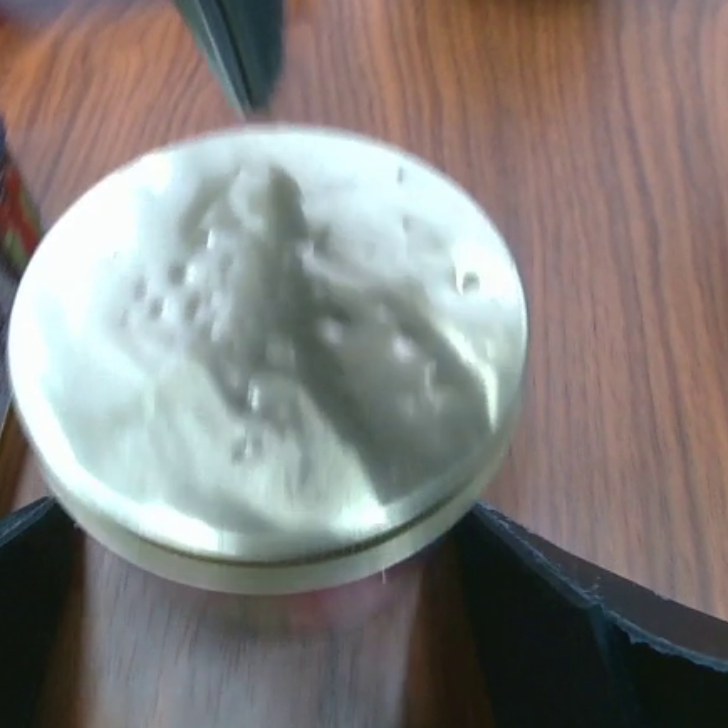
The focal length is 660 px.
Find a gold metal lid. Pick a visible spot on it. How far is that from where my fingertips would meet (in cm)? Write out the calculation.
Where the fingertips would meet: pixel (263, 516), depth ≈ 14.8 cm
Gold metal lid: pixel (274, 336), depth ≈ 9.6 cm
Ahead = object depth - fingertip depth = 9.6 - 14.8 = -5.2 cm
Right of the fingertips ≈ 0.5 cm
Down from the fingertips ≈ -3.5 cm
Distance = sqrt(ahead^2 + right^2 + down^2) = sqrt((-5.2)^2 + 0.5^2 + (-3.5)^2) = 6.3 cm
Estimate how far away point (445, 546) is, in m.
0.152
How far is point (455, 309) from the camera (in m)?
0.098
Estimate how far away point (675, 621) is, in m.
0.081
